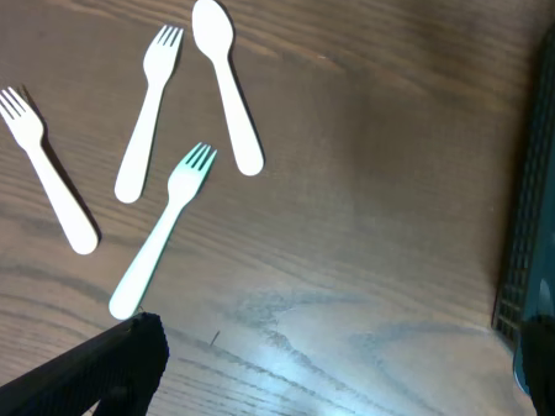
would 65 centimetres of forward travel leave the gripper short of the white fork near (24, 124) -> no
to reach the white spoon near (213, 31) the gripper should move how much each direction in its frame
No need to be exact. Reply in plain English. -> 11 centimetres left, 5 centimetres up and 31 centimetres forward in the hand's frame.
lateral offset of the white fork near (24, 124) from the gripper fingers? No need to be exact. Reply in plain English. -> Maybe 27 centimetres left.
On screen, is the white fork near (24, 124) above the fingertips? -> Yes.
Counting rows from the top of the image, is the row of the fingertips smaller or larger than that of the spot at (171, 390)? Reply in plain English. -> The row number is smaller for the fingertips.
